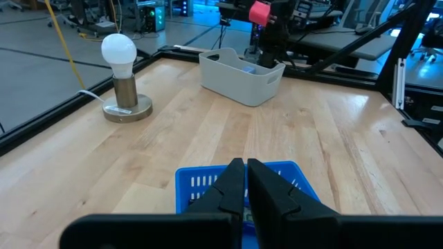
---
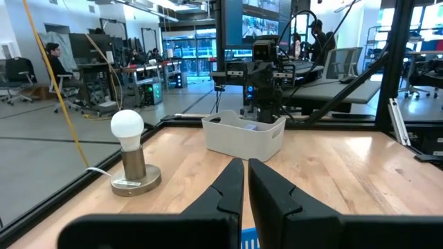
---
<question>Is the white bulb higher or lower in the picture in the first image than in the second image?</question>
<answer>higher</answer>
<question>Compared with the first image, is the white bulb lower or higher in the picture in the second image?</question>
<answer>lower</answer>
